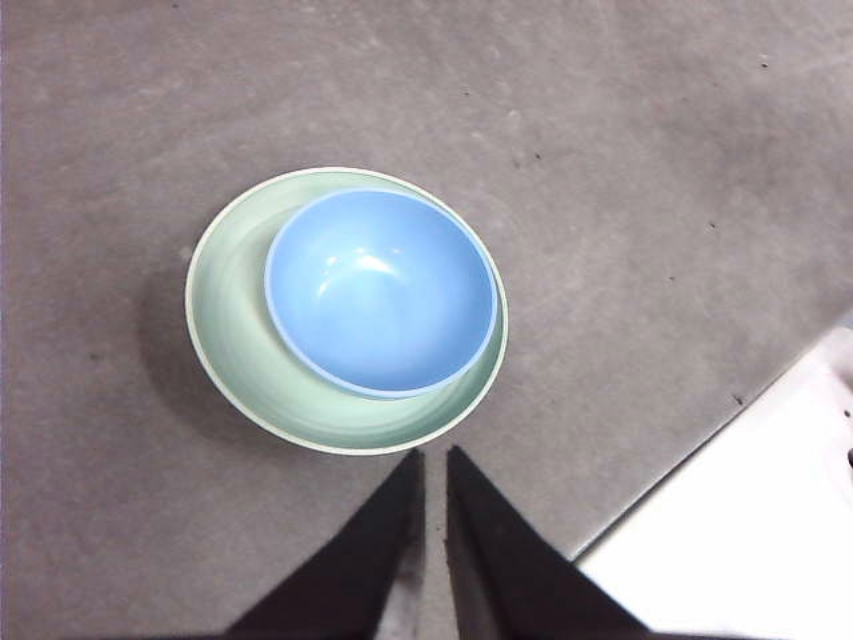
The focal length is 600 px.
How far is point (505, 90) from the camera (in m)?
0.532
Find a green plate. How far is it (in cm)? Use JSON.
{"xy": [233, 347], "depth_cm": 33.2}
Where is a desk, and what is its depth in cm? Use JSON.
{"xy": [641, 200], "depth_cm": 51.8}
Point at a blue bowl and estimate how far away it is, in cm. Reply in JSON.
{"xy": [380, 294], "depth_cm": 39.3}
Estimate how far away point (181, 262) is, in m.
0.386
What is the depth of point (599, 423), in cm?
41.5
